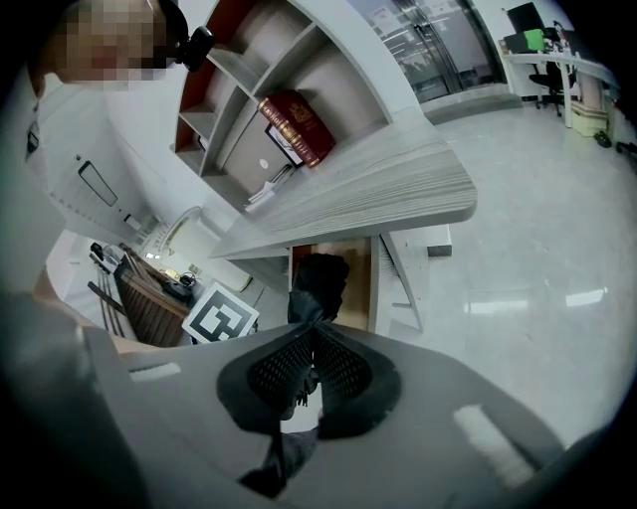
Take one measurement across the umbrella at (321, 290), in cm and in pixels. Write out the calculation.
Real span ≈ 8.1 cm
Edges: (293, 284), (341, 295)
Apparent span = √((341 − 293)² + (295 − 284)²) = 49 px
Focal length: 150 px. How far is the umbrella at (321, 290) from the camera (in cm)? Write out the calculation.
Distance = focal length × real span ÷ apparent span = 150 × 8.1 ÷ 49 = 24.8 cm
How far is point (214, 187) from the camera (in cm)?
75.9
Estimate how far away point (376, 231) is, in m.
0.113
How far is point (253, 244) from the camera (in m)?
0.284
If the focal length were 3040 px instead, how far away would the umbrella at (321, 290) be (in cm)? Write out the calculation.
Distance = focal length × real span ÷ apparent span = 3040 × 8.1 ÷ 49 = 502.5 cm
